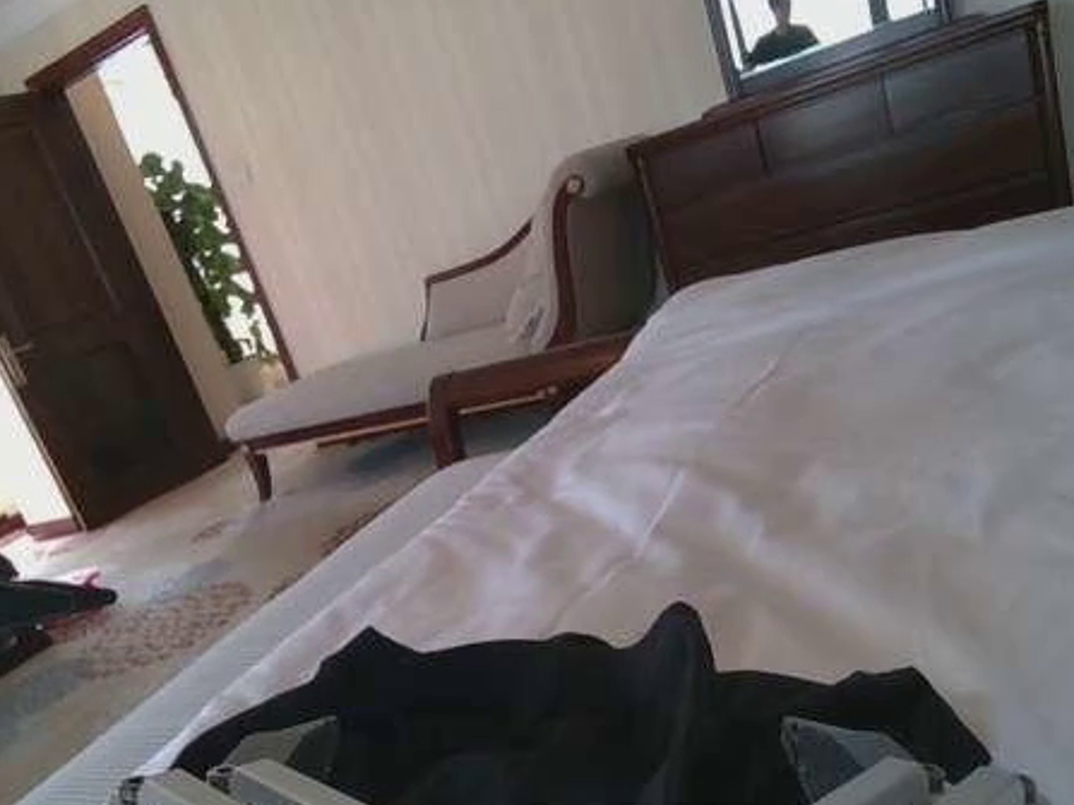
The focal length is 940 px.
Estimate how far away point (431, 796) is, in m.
0.371
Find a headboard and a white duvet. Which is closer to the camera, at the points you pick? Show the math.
Headboard: pixel (931, 130), depth: about 251.3 cm
White duvet: pixel (991, 460), depth: about 58.7 cm
Depths: 58.7 < 251.3
Closer to the camera: white duvet
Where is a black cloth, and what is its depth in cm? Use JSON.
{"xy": [573, 724], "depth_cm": 38.1}
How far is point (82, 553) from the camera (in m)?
4.098
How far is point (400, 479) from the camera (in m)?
3.541
